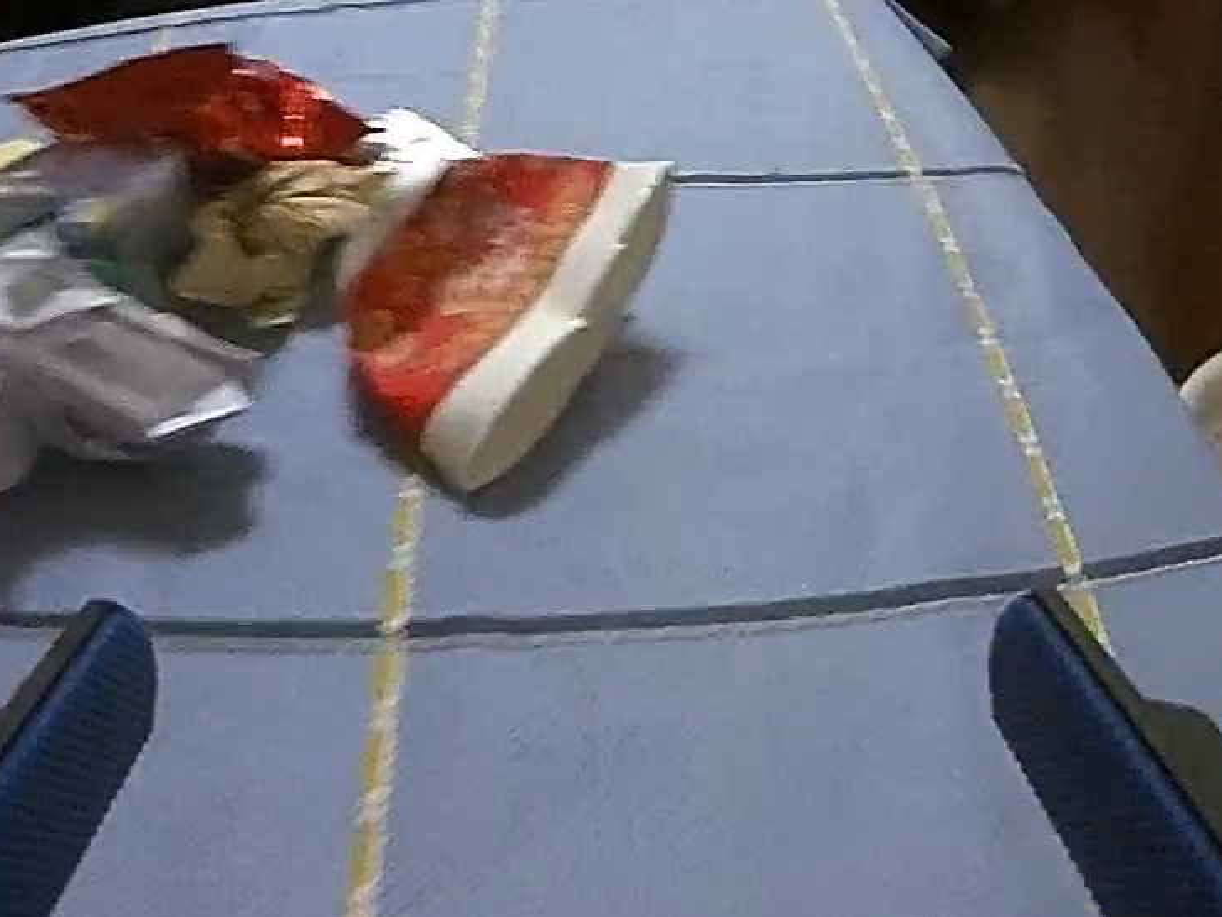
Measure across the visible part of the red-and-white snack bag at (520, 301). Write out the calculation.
Real size ≈ 6.4 cm
Edge pixels: (398, 213), (600, 360)
Apparent size = √((600 - 398)² + (360 - 213)²) = 250 px
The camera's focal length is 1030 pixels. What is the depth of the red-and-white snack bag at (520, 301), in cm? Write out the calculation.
Depth = focal length · real size / apparent size = 1030 · 6.4 / 250 = 26.4 cm
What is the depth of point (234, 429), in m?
0.262
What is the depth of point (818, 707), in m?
0.197
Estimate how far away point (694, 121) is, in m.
0.372
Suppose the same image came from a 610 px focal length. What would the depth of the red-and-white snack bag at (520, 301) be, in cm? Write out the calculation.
Depth = focal length · real size / apparent size = 610 · 6.4 / 250 = 15.6 cm
